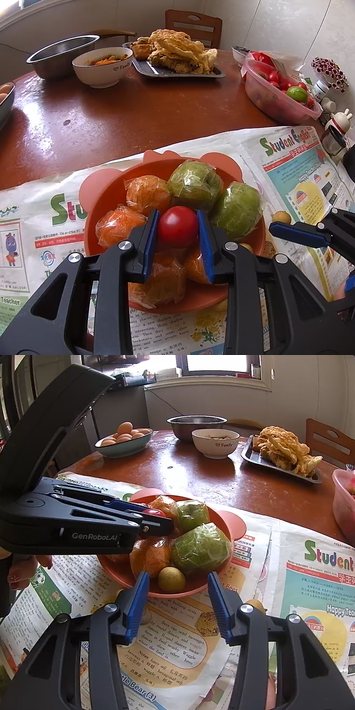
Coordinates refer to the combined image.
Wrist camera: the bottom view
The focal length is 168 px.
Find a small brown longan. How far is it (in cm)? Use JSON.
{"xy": [170, 578], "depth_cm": 13.4}
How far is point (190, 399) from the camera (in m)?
0.896
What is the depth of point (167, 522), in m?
0.156
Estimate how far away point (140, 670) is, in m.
0.106
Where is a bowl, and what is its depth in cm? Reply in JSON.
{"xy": [184, 593], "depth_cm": 12.8}
